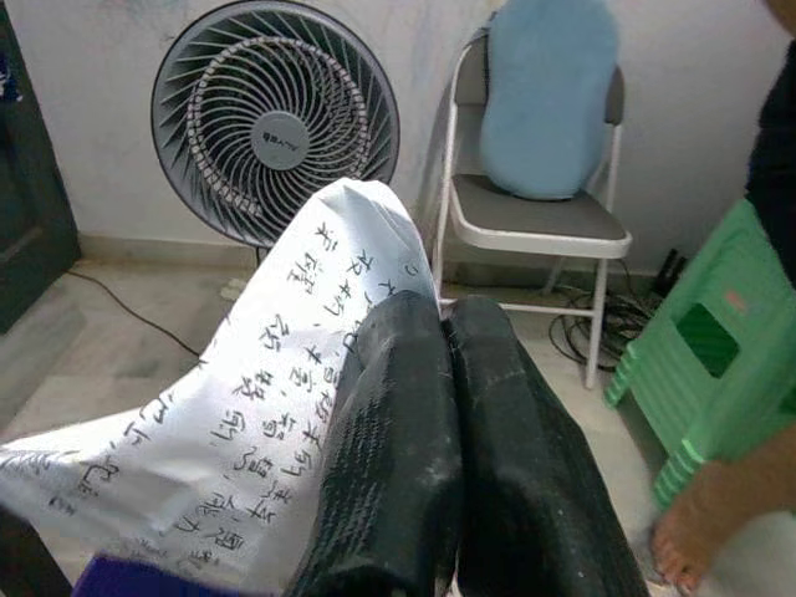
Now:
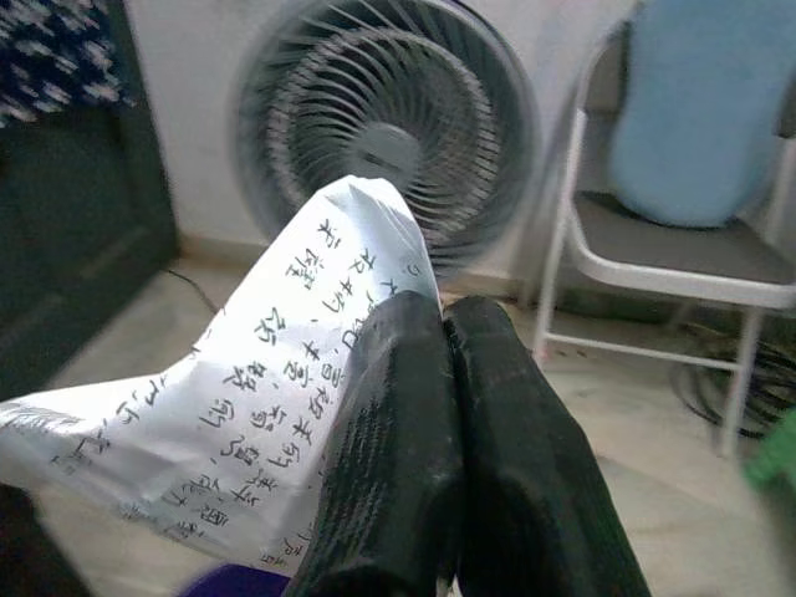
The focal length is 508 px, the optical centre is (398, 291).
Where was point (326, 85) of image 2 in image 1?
[230, 80]
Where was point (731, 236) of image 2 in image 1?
[580, 205]
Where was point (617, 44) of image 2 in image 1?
[480, 46]
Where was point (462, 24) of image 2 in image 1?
[333, 32]
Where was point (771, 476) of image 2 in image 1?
[622, 397]
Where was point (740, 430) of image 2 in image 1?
[600, 366]
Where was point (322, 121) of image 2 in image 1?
[229, 110]
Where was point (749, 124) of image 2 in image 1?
[585, 113]
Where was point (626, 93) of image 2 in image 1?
[489, 89]
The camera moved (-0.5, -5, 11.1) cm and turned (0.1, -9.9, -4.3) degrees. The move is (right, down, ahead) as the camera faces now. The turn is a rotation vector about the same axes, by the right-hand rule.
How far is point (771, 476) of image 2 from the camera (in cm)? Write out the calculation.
In image 1: (622, 397)
Lens distortion: small
Without the rotation = (622, 397) rotated by (-0.1, 9.9, 4.3) degrees = (727, 430)
Shift in y = 430 - 476 = -46 px
Pixels from centre = 430 - 291 = 139 px
Depth = (focal length · move down - pixels from centre · move ahead) / shift = (508 · (-5) - 139 · 11.1) / (-46) = (-2540 - 1542.9) / (-46) = -4082.9 / (-46) = 88.8 cm
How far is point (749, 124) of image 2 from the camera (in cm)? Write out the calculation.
In image 1: (585, 113)
Lens distortion: small
Without the rotation = (585, 113) rotated by (-0.1, 9.9, 4.3) degrees = (707, 118)
Shift in x = 707 - 749 = -42 px
Pixels from centre = 707 - 398 = 309 px
Depth = (focal length · move right - pixels from centre · move ahead) / shift = (508 · (-0.5) - 309 · 11.1) / (-42) = (-254 - 3429.9) / (-42) = -3683.9 / (-42) = 87.7 cm
